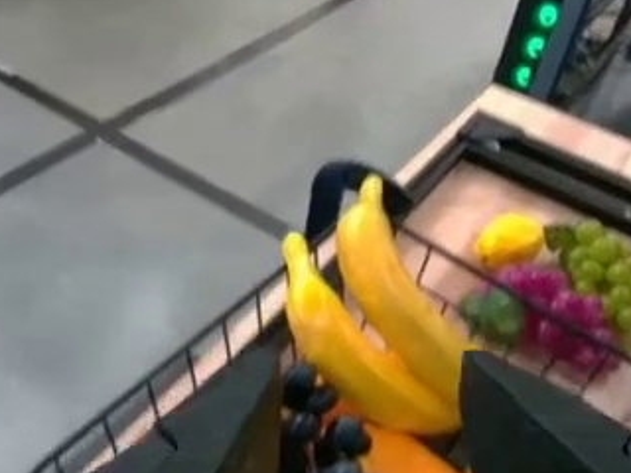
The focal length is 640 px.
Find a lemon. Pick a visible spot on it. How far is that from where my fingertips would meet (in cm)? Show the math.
Where the fingertips would meet: at (382, 381), depth ~ 11.0 cm
Lemon: at (509, 241), depth ~ 56.6 cm
Forward = object depth - fingertip depth = 56.6 - 11.0 = 45.6 cm
Right of the fingertips ~ 15.5 cm
Down from the fingertips ~ -4.4 cm
Distance = sqrt(forward**2 + right**2 + down**2) = sqrt(45.6**2 + 15.5**2 + (-4.4)**2) = 48.4 cm
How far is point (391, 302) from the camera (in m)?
0.38
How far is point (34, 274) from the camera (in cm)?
161.9
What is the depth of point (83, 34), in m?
2.48
